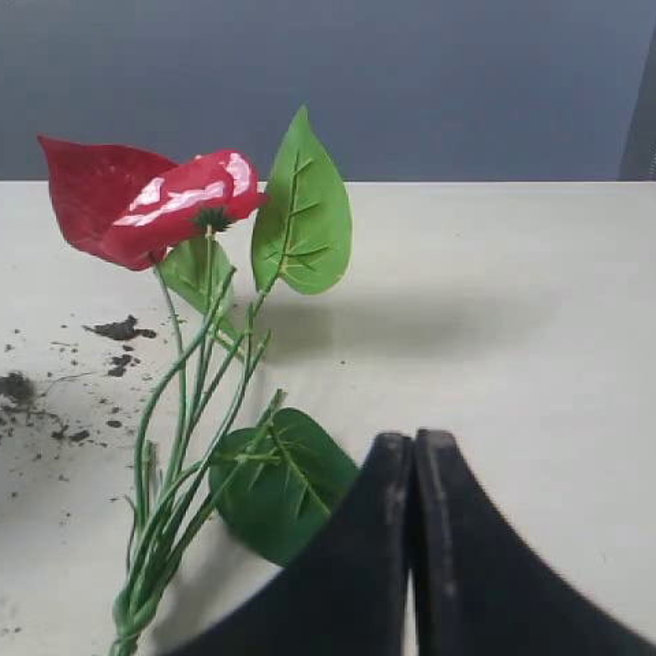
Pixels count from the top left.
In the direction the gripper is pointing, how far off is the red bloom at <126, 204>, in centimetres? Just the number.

32.0

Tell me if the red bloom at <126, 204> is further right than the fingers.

No.

